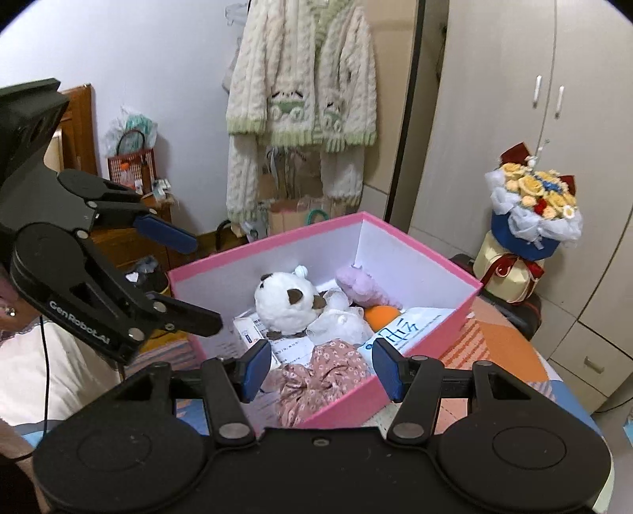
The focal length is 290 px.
closer to camera (the pink floral cloth vs the surface at (x=548, y=324))	The pink floral cloth.
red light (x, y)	Can't see any red light.
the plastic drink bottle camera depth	Can't see any plastic drink bottle.
